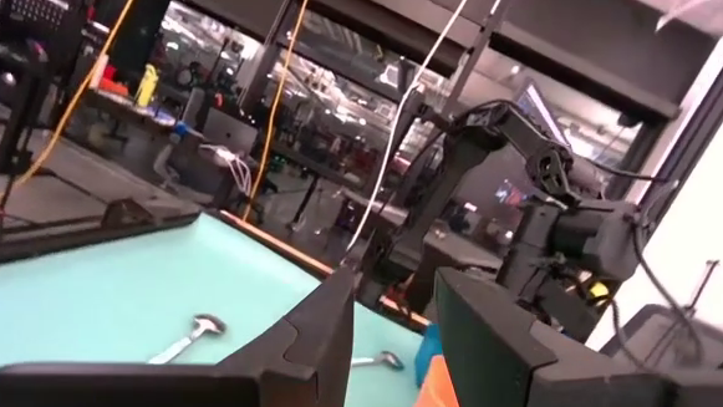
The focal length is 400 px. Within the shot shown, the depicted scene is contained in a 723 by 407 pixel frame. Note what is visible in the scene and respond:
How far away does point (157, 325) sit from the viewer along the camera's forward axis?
0.43 metres

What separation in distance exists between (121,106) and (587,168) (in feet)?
7.08

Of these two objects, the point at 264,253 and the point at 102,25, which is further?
the point at 102,25

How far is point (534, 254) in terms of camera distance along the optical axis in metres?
0.46

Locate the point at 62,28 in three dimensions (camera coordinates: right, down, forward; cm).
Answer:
(-146.0, -85.8, 194.8)

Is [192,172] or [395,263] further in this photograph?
[192,172]

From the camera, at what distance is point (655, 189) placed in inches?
27.52

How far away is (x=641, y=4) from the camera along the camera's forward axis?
3296 millimetres

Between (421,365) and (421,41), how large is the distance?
3219 millimetres

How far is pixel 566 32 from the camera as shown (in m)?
3.36

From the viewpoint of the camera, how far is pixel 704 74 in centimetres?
324.2

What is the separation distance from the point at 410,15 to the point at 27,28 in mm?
2498

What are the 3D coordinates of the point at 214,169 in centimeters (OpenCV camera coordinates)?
(-78.6, -18.0, 214.6)

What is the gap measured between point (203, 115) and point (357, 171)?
1.60m

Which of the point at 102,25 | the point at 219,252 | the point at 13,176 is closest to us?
the point at 219,252

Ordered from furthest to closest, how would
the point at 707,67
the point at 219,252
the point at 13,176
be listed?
the point at 707,67, the point at 13,176, the point at 219,252

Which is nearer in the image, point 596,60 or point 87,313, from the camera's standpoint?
point 87,313

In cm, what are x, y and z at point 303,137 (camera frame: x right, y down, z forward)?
(-53.4, -60.1, 368.6)

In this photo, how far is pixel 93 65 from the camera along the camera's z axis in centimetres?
197.9

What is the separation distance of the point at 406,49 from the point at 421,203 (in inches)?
118.83

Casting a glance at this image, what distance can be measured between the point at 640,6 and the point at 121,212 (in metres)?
4.08

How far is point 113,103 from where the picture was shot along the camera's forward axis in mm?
2014

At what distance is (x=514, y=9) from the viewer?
11.085 feet
